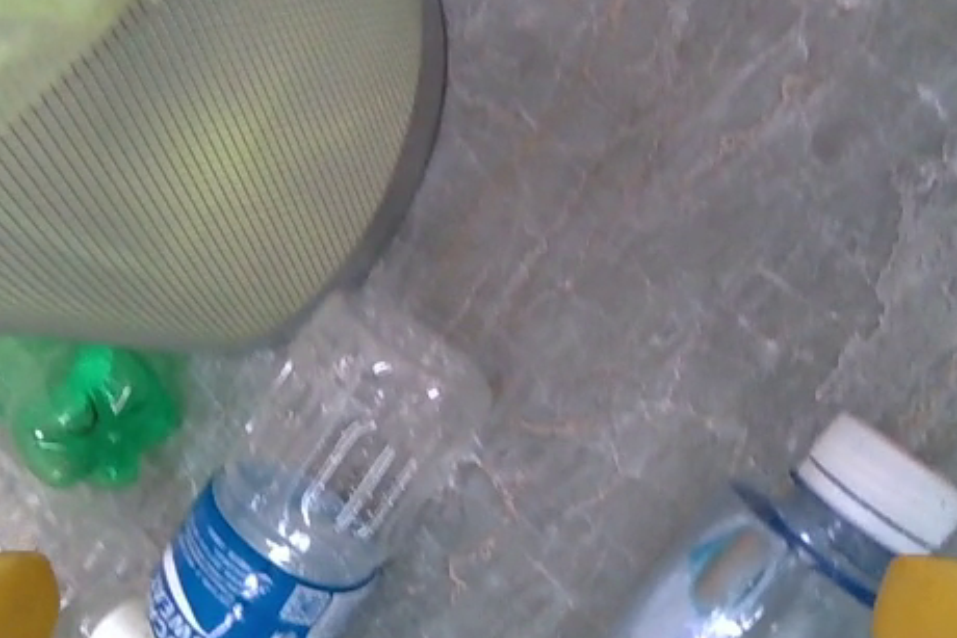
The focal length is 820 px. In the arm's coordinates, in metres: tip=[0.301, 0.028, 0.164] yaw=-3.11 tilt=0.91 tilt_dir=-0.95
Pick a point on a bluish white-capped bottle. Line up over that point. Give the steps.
Bluish white-capped bottle: at (749, 628)
Where the gripper would land: (800, 544)
Error right in the image ≈ -0.015 m
Error up in the image ≈ -0.022 m
Image right, in the arm's axes = (cos(yaw), sin(yaw)) = (cos(-3.11), sin(-3.11)) = (-1.000, -0.032)
Image up, in the arm's axes = (-sin(yaw), cos(yaw)) = (0.032, -1.000)
Move = error right · image right + error up · image up = -0.015 · (-1.000, -0.032) + (-0.022) · (0.032, -1.000) = (0.014, 0.022) m
New position = tip + move = (0.301, 0.028) + (0.014, 0.022) = (0.315, 0.050) m
Length of the move = √(0.014² + 0.022²) = 0.026 m
Already lined up (within 0.02 m)? 0.026 ≥ 0.02, so no
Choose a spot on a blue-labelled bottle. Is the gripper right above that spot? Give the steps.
Blue-labelled bottle: at (292, 535)
Where the gripper would land: (800, 544)
Error right in the image ≈ -0.127 m
Error up in the image ≈ 0.001 m
Image right, in the arm's axes = (cos(yaw), sin(yaw)) = (cos(-3.11), sin(-3.11)) = (-1.000, -0.032)
Image up, in the arm's axes = (-sin(yaw), cos(yaw)) = (0.032, -1.000)
Move = error right · image right + error up · image up = -0.127 · (-1.000, -0.032) + 0.001 · (0.032, -1.000) = (0.127, 0.003) m
New position = tip + move = (0.301, 0.028) + (0.127, 0.003) = (0.428, 0.031) m
Length of the move = √(0.127² + 0.003²) = 0.127 m
Lined up (within 0.02 m)? 0.127 ≥ 0.02, so no
